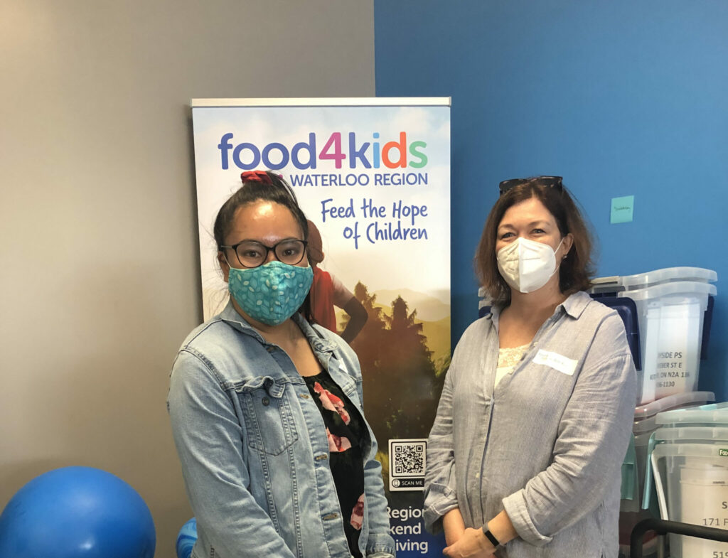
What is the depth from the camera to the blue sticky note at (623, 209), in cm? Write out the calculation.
Edges: (622, 196), (622, 223)
Real size across the line of sight ≈ 10.5 cm
Size in pixels = 223 − 196 = 27 px
Focal length ≈ 570 px
Distance = focal length × real size ÷ size in pixels = 570 × 10.5 ÷ 27 = 221.7 cm
